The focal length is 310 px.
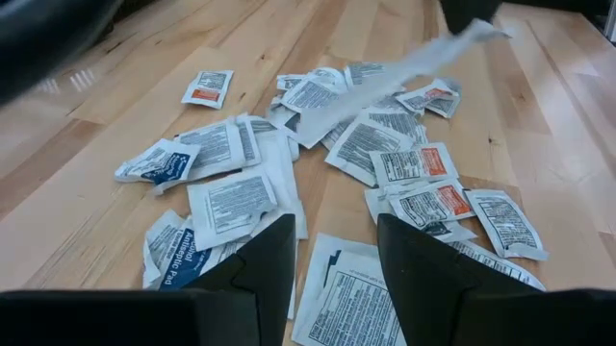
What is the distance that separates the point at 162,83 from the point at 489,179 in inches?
11.31

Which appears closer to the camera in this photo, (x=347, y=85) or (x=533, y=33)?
(x=347, y=85)

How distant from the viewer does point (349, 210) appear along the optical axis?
7.75 inches

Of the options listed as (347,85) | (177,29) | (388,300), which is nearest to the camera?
(388,300)

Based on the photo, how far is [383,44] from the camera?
0.37 meters

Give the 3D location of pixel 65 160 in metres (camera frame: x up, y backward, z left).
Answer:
(0.010, -0.212, 0.168)

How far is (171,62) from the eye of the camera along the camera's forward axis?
1.020 ft

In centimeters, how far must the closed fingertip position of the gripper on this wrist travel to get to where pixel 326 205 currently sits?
8.9

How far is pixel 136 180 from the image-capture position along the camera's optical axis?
0.667 feet

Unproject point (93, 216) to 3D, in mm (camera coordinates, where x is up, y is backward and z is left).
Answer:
(-24, -183, 128)

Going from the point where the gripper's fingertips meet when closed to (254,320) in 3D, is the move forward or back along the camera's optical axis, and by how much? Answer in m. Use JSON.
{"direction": "back", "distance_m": 0.054}

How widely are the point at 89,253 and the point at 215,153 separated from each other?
0.300 feet

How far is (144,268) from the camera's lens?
0.16m

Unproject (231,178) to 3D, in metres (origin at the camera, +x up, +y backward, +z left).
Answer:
(-0.002, -0.202, 0.051)

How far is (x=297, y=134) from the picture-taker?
0.774 feet

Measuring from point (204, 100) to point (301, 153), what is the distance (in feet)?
0.33

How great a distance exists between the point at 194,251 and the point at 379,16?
40.7 cm

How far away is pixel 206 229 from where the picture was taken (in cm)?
17.3

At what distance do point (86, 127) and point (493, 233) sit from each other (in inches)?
11.66

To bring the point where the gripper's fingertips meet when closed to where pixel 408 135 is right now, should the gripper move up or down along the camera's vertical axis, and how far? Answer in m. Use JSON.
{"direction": "up", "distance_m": 0.050}

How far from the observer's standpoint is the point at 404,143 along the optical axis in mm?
234

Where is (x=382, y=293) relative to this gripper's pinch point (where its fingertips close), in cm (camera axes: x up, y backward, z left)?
(-3.8, -4.0, -2.5)

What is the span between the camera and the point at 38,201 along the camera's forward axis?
187 millimetres

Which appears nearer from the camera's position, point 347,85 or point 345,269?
point 345,269

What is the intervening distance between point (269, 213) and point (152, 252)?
0.07 meters

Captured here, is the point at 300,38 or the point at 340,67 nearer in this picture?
the point at 340,67

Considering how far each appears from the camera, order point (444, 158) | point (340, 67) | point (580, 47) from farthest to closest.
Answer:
point (580, 47) → point (340, 67) → point (444, 158)
